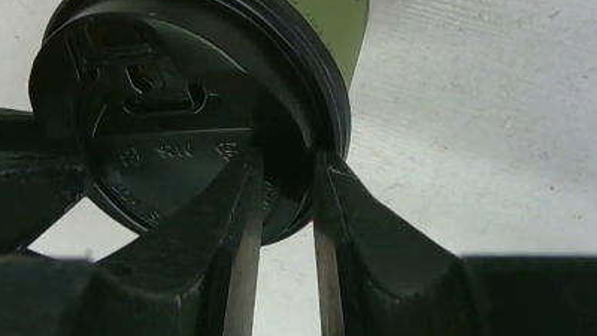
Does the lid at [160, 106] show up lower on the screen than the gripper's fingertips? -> No.
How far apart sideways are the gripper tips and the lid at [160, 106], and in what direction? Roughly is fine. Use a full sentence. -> To be in line with the lid at [160, 106], the fingertips should slide 3 centimetres to the left.
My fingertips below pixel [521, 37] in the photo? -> Yes.
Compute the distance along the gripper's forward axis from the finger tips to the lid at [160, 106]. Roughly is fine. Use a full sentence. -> For the fingertips to be even with the lid at [160, 106], the arm must advance 1 centimetre.
